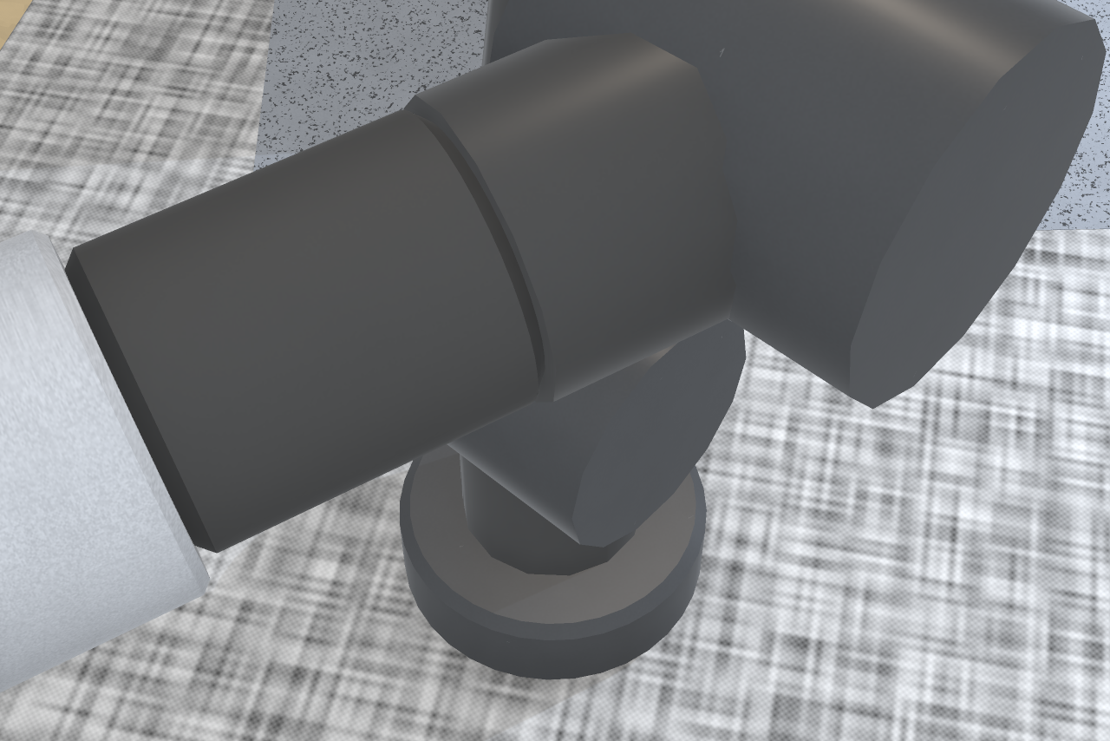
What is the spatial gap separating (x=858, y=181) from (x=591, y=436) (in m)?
0.20

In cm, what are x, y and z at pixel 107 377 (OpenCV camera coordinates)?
(-7.2, 0.1, 26.7)

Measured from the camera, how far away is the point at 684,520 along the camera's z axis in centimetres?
58.3

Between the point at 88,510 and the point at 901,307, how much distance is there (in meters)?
0.15

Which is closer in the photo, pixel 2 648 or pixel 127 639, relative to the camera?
pixel 2 648

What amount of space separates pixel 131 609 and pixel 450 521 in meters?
0.30

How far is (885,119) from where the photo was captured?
0.924 feet

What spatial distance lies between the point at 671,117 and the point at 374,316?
6.4 centimetres

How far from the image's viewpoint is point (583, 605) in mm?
561

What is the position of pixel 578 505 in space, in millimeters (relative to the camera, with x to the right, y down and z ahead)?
(7, 40, 488)

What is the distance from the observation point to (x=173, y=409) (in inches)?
10.78

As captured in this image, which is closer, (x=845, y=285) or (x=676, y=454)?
(x=845, y=285)

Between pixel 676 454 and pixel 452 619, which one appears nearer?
pixel 676 454

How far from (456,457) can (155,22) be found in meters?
0.33

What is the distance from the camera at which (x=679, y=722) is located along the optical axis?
22.52 inches

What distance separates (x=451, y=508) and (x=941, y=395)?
8.26 inches

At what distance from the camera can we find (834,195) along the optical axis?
11.25 inches

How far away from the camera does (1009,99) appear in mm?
288

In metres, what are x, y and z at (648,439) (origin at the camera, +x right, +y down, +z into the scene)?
(0.028, 0.021, 0.502)

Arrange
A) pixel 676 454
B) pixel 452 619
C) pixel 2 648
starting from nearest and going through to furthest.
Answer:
pixel 2 648 < pixel 676 454 < pixel 452 619

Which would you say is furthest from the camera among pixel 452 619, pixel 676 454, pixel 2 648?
pixel 452 619

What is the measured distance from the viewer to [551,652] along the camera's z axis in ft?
1.85

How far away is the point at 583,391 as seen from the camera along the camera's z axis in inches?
18.77
